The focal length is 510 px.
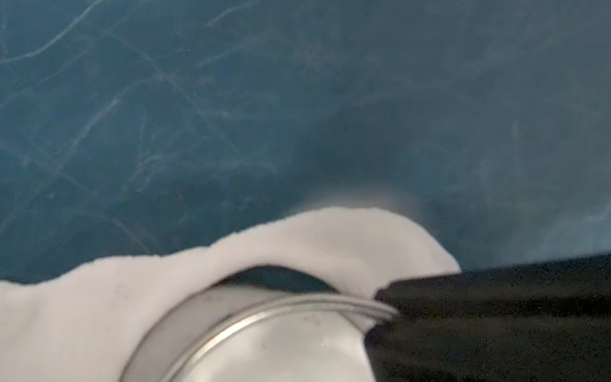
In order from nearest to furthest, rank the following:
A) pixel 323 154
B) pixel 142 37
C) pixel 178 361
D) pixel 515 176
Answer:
pixel 178 361 < pixel 142 37 < pixel 323 154 < pixel 515 176

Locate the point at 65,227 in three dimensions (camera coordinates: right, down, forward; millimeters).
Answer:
(-62, 9, 123)

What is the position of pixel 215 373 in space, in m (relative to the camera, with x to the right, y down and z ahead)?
(-0.022, 0.040, 0.124)

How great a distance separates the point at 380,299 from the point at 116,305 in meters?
0.062

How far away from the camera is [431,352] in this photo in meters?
0.114

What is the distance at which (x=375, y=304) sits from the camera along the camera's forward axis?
0.119 metres

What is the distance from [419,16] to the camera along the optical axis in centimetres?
16.7

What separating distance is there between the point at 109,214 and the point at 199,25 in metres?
0.056

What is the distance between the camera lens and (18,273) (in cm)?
11.8

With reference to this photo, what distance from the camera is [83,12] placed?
0.126 metres

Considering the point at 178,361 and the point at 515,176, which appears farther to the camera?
the point at 515,176

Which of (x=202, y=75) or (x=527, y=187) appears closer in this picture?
(x=202, y=75)

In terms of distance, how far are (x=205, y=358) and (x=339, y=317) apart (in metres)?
0.033

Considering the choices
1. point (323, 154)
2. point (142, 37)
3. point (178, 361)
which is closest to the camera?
point (178, 361)

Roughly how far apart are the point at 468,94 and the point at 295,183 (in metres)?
0.058

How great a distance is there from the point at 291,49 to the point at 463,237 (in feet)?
0.228

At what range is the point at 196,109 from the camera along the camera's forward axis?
138mm

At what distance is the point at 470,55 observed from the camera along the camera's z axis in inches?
6.78

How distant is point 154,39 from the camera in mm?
134

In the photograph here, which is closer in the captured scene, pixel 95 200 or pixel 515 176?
pixel 95 200

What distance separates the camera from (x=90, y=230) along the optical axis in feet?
0.413

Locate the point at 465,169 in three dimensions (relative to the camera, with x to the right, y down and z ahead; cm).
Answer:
(4.2, -0.7, 17.0)
